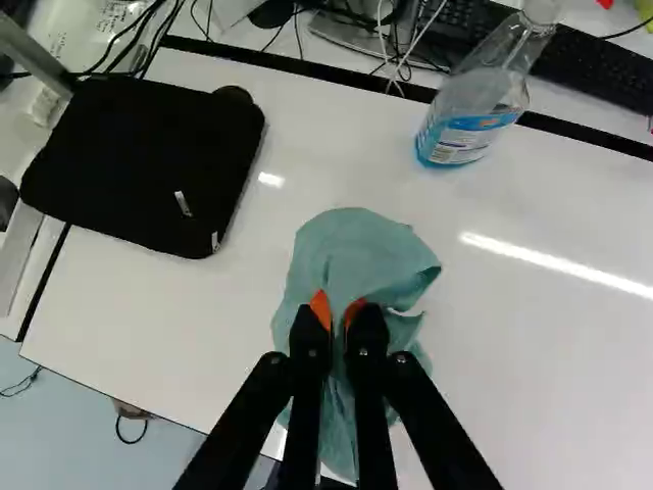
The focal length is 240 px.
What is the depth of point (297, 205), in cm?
37.5
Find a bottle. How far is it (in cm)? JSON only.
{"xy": [461, 138], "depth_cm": 31.8}
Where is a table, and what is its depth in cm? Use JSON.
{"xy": [520, 358], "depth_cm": 34.1}
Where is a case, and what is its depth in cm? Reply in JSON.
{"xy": [144, 168], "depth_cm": 35.1}
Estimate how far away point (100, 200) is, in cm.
34.3
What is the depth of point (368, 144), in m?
0.396
